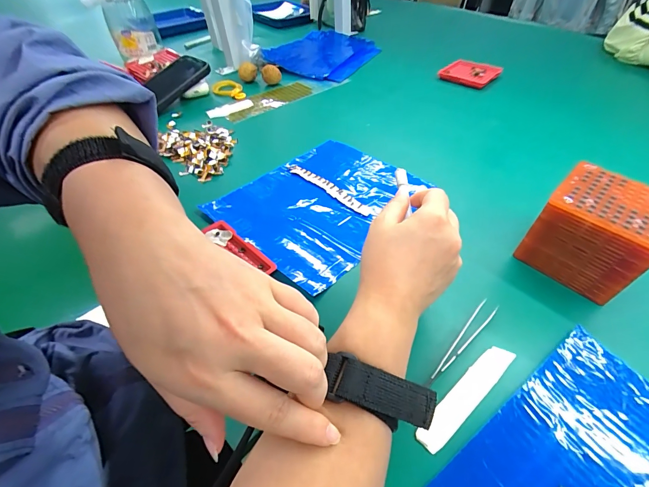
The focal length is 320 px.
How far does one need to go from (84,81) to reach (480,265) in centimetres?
35.0

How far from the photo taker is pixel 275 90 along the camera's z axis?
644 millimetres

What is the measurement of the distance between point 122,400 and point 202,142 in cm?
33.8

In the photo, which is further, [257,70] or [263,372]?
[257,70]

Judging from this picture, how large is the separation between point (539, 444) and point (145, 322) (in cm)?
25.6

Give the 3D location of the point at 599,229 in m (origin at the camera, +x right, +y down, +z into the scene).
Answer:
(0.228, -0.012, 0.255)

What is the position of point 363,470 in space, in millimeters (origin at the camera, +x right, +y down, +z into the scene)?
(21, 118, 166)

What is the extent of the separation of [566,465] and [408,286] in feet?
0.51

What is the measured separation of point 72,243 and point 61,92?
0.42 meters

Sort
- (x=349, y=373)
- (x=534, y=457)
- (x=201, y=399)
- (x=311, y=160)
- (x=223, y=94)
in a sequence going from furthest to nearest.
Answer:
1. (x=223, y=94)
2. (x=311, y=160)
3. (x=534, y=457)
4. (x=349, y=373)
5. (x=201, y=399)

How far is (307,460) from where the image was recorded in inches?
6.46

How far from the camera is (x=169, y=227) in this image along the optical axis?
0.17m

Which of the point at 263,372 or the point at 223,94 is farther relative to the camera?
the point at 223,94

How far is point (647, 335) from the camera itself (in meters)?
0.27

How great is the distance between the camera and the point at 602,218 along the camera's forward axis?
25.5cm

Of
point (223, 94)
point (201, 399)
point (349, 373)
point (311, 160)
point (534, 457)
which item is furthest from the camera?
point (223, 94)

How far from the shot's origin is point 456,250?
22.7 centimetres

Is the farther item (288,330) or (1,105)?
(1,105)

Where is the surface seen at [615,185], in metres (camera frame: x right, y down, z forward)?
(0.268, -0.054, 0.282)

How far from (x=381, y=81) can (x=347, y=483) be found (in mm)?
703

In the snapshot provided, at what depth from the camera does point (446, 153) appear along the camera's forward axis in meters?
0.59

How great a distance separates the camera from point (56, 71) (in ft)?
0.68

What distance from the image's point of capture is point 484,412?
225mm
